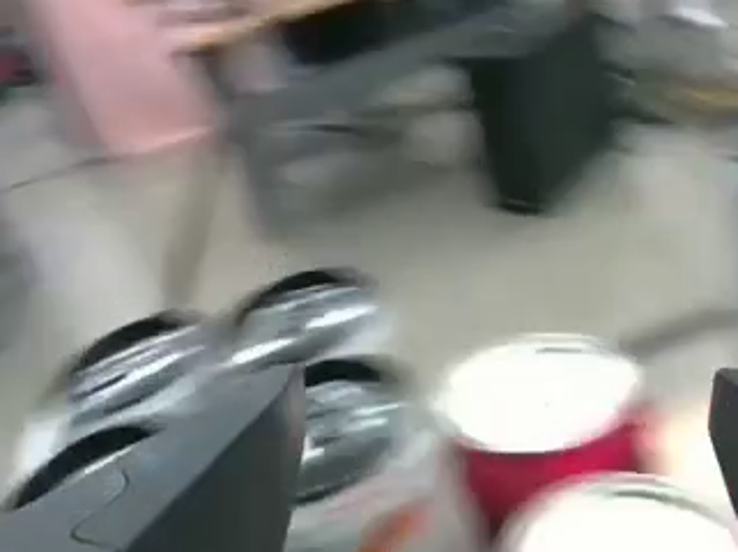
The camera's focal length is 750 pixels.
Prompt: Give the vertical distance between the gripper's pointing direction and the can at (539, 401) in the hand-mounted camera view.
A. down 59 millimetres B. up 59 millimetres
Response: A. down 59 millimetres

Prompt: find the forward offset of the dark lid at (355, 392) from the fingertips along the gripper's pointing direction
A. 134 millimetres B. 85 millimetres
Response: B. 85 millimetres

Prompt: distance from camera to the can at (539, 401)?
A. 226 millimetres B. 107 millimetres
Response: A. 226 millimetres

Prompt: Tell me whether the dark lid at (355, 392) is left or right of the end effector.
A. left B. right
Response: A. left

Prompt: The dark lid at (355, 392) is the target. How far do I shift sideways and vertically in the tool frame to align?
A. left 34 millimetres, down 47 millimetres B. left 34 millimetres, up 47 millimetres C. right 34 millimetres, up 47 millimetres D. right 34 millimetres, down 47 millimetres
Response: A. left 34 millimetres, down 47 millimetres

